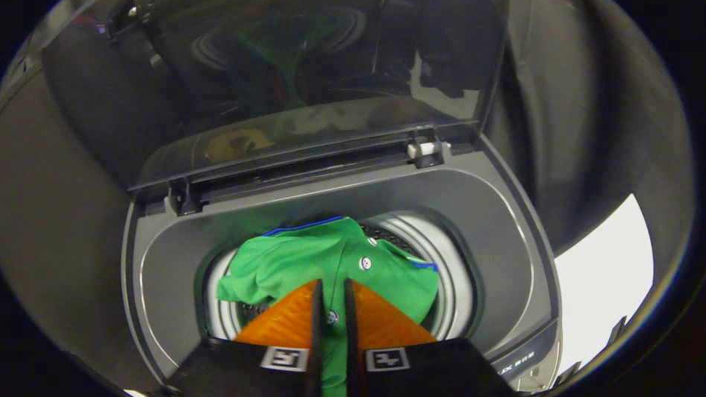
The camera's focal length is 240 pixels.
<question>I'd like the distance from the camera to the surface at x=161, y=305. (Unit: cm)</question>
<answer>Approx. 14.4 cm.</answer>
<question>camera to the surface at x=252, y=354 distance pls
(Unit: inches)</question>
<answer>Approx. 2.6 in.</answer>
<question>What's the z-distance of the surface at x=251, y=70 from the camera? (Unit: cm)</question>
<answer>Approx. 13.6 cm.</answer>
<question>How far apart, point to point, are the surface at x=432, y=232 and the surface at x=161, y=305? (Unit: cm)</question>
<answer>Approx. 26.5 cm.</answer>
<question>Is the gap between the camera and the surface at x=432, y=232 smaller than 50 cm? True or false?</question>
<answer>True.</answer>
